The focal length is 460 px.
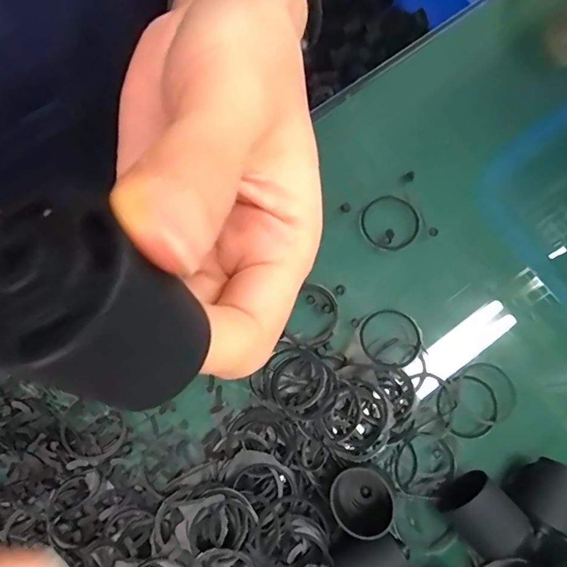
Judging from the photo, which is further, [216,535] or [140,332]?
[216,535]

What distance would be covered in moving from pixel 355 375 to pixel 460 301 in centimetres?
7.3

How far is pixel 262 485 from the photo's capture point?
0.23 m

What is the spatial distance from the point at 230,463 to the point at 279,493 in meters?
0.03

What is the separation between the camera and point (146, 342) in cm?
8.3

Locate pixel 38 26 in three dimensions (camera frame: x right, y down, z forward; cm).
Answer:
(-7.9, -8.2, 15.5)

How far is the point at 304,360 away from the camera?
0.25m

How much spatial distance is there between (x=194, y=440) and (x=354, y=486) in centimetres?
8.9

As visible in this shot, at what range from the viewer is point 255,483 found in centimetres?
22.7

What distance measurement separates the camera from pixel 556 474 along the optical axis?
0.726 ft

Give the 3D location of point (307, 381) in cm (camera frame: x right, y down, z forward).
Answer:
(1.3, 5.5, 24.6)

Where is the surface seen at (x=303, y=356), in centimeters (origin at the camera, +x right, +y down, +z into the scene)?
(1.1, 4.2, 25.2)

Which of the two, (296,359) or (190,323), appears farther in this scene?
(296,359)

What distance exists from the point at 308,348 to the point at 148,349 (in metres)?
0.17

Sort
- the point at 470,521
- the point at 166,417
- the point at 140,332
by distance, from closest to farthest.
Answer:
the point at 140,332
the point at 470,521
the point at 166,417

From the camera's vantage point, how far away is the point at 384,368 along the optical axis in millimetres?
250

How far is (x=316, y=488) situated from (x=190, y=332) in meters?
0.18

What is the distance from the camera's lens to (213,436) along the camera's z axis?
0.24 meters

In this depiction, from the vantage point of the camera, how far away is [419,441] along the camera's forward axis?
240mm

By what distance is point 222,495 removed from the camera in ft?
0.71

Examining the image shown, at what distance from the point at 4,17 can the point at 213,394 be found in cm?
18.0

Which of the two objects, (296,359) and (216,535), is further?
(296,359)

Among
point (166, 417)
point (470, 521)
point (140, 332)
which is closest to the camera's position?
point (140, 332)
